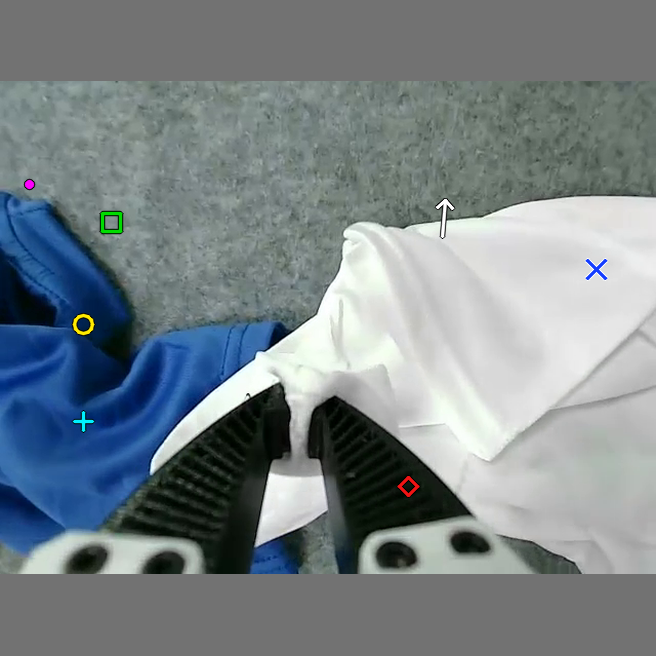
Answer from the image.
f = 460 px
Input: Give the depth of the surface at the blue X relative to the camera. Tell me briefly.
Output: Depth: 182 mm.
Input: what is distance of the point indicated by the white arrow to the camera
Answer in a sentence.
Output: That's 202 mm.
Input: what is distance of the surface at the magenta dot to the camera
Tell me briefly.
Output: Approximately 211 mm.
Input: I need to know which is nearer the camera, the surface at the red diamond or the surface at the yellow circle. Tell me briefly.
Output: Looks like the surface at the red diamond.
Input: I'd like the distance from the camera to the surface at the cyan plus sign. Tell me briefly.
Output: 179 mm, roughly.
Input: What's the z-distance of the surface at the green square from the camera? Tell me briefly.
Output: 209 mm, roughly.
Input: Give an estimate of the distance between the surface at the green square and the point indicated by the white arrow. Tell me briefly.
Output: About 148 mm, straight-line.
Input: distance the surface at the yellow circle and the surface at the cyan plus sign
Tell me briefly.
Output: ~38 mm
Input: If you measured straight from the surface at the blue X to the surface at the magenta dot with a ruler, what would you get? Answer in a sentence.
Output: They're about 244 mm apart.
